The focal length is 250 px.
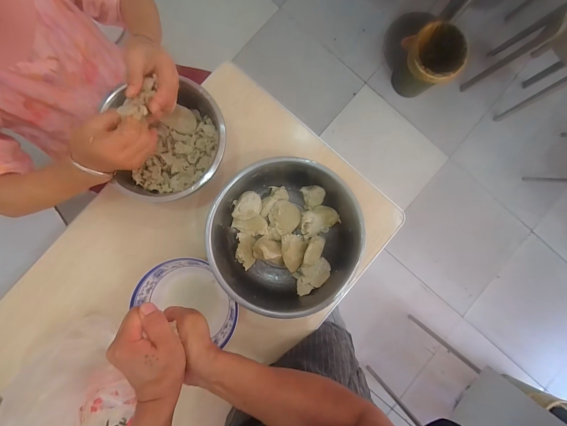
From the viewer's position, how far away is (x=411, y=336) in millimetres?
1340

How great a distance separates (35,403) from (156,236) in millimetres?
337

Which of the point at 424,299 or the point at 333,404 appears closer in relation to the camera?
the point at 333,404

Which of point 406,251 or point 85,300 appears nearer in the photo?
point 85,300

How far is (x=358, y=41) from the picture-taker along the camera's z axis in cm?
129.2

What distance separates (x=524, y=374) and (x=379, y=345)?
79.0cm

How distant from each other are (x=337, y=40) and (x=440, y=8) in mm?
457

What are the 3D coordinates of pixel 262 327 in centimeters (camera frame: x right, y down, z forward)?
(-4.7, 25.1, 55.0)

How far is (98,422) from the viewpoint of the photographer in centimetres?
50.5

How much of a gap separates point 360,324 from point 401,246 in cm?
55.4

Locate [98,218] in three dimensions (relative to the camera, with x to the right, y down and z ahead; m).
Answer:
(-0.399, 0.012, 0.543)

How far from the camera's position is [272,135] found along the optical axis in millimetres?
582

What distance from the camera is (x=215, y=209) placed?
17.81 inches

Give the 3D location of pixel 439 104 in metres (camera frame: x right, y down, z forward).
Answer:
(0.835, -0.581, 1.348)

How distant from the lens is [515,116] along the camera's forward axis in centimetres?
124.4

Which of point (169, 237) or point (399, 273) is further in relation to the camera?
point (399, 273)

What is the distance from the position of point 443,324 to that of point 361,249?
1.233 m

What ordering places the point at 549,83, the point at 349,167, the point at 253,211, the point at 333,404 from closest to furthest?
the point at 333,404
the point at 253,211
the point at 349,167
the point at 549,83

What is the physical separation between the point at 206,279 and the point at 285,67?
1.288 metres

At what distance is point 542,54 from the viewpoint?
3.675 feet

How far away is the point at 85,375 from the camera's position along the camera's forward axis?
1.655 ft

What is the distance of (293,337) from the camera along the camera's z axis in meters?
0.548

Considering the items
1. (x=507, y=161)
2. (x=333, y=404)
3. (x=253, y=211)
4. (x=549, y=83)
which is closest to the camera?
(x=333, y=404)
